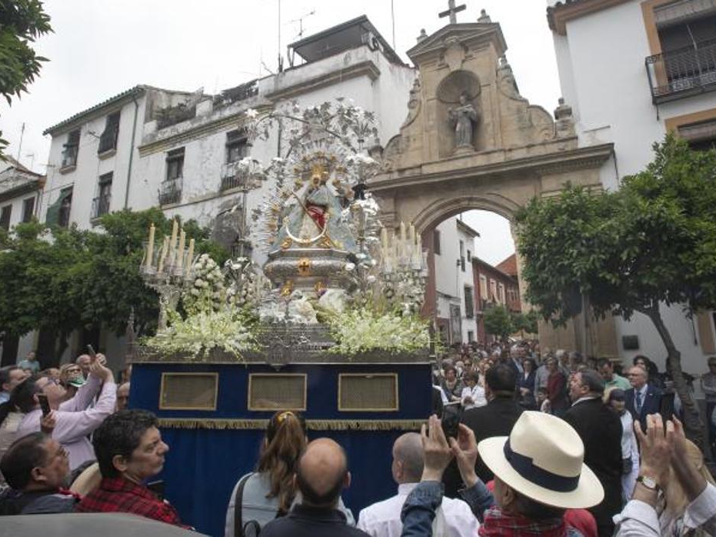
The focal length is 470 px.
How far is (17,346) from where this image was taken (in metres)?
22.5

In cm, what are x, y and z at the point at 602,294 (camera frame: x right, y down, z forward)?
(458, 48, 859)

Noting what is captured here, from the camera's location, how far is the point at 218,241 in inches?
662

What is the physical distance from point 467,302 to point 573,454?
81.8 ft

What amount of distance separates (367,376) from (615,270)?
5977 mm

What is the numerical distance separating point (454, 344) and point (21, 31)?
14868mm

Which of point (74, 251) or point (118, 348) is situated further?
point (118, 348)

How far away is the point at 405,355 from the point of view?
14.5 ft

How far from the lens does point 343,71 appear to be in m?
16.7

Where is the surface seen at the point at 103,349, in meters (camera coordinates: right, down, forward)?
(-9.77, 3.13, 19.03)

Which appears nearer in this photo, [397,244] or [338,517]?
[338,517]

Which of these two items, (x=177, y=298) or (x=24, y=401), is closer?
(x=24, y=401)

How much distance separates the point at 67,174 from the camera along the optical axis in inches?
907

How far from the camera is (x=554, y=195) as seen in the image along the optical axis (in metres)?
12.1

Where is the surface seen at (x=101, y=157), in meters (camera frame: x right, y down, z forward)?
(-11.31, -4.92, 21.85)

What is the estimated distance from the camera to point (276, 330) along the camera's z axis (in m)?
4.65

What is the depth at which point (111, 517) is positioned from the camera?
122 centimetres

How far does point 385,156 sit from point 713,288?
9.88 metres

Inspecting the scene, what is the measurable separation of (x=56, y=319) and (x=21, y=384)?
13.2m

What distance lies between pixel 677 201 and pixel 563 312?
2.90 metres

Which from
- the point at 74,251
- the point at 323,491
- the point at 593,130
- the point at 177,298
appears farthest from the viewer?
the point at 74,251

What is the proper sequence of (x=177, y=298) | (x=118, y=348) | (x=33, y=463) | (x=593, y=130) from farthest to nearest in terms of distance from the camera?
(x=118, y=348)
(x=593, y=130)
(x=177, y=298)
(x=33, y=463)

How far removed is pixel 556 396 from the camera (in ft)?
22.9
